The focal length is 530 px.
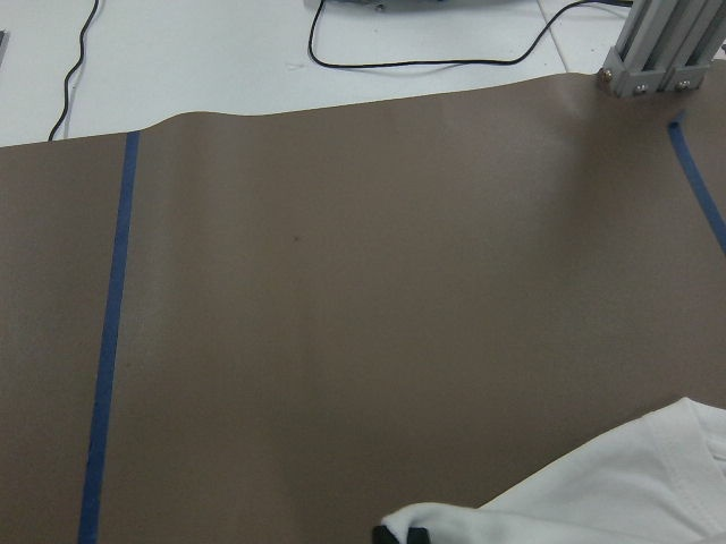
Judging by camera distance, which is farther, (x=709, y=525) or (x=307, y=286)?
(x=307, y=286)

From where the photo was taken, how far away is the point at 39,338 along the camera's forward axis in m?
0.33

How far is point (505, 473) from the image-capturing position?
282 millimetres

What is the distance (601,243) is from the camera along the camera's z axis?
1.130 ft

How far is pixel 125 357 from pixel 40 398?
2.10 inches

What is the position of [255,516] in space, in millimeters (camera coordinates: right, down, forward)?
(-57, 127, 278)

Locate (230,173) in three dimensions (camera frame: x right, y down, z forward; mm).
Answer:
(-97, -74, 386)

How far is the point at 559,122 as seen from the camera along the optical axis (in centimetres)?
39.3

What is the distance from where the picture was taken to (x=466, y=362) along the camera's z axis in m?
0.31

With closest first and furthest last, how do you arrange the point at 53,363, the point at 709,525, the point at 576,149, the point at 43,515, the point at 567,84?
the point at 709,525 → the point at 43,515 → the point at 53,363 → the point at 576,149 → the point at 567,84

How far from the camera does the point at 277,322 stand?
33.0cm

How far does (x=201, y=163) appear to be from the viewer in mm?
391

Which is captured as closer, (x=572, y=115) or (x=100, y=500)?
(x=100, y=500)

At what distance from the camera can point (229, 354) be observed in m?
0.32

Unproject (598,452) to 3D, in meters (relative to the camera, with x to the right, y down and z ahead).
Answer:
(0.126, 0.095, 0.283)

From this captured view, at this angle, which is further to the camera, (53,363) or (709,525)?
(53,363)

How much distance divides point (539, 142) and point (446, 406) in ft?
0.69

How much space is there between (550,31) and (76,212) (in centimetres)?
52.1

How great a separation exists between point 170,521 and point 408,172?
26.5 cm

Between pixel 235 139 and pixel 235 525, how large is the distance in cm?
26.7

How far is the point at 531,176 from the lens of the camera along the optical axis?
14.67 inches

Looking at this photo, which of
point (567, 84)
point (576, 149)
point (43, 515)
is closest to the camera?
point (43, 515)

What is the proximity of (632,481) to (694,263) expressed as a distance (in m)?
0.15
